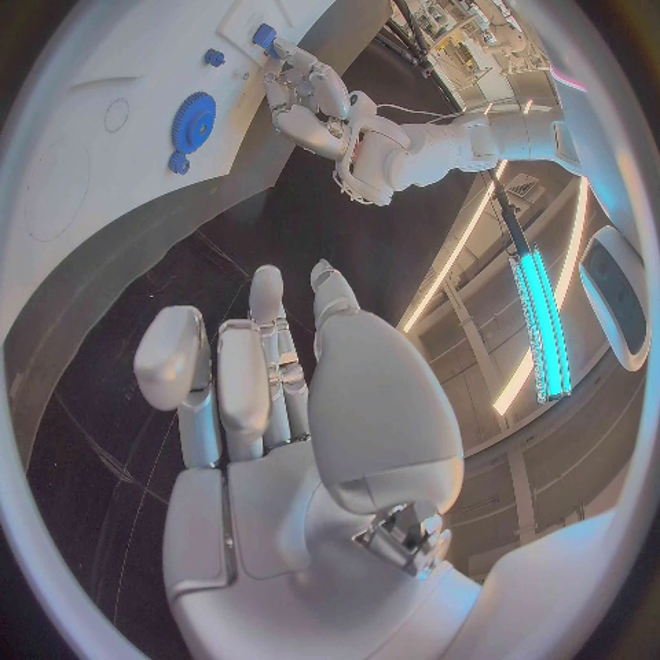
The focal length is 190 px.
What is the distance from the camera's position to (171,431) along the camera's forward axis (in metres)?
0.525

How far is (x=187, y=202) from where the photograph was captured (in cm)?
23.4

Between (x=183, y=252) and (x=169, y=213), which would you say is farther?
(x=183, y=252)

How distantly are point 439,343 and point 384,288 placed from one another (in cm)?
194.0

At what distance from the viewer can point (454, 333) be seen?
226.0 cm

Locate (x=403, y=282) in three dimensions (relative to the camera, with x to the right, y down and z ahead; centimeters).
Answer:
(48.9, -23.0, 106.9)

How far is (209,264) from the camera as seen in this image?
2.515 ft

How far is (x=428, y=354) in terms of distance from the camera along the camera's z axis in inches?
99.14

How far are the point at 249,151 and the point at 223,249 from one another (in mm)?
608

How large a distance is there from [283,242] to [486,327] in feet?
8.143

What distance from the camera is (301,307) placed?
3.288ft

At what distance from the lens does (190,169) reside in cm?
19.0

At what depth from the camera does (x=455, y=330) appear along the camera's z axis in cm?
225.3

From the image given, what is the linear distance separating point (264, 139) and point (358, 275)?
75.7 cm

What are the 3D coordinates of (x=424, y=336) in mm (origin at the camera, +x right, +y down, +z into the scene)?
(1562, 85, 2656)

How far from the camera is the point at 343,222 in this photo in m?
0.873

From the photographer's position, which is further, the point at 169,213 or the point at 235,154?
the point at 235,154

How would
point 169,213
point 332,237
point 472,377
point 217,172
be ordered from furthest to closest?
point 472,377, point 332,237, point 217,172, point 169,213

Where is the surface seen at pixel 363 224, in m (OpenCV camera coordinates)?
(0.206, -0.432, 0.892)

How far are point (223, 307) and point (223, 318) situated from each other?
0.193 ft

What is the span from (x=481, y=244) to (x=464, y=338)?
1368mm

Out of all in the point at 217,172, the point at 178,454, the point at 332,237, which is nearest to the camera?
the point at 217,172
